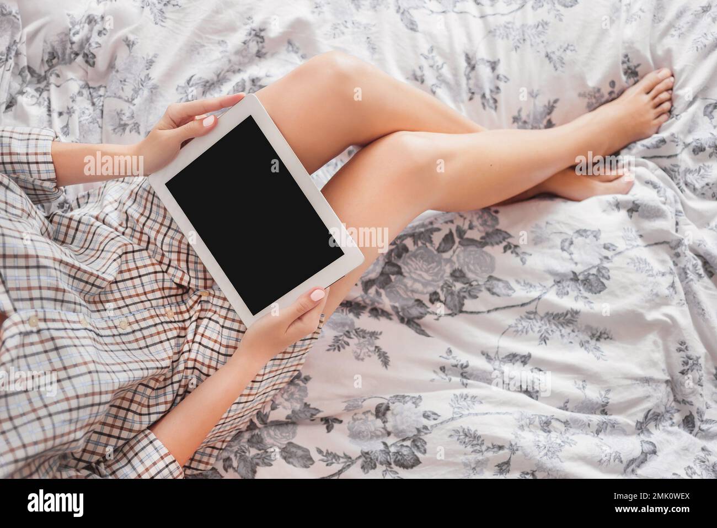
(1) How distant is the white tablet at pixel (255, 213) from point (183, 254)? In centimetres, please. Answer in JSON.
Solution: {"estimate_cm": 12.4}
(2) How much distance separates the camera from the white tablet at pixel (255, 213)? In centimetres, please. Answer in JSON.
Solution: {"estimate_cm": 100.8}
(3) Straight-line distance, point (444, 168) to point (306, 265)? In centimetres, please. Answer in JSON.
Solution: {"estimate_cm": 23.8}
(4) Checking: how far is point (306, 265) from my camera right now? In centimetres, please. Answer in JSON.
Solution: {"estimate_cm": 100.4}
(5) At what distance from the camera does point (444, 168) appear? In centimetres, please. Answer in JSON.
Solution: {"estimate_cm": 108.3}
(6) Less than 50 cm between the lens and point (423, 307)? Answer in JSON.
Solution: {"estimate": false}
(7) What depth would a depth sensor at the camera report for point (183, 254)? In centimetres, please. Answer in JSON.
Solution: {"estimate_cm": 105.9}
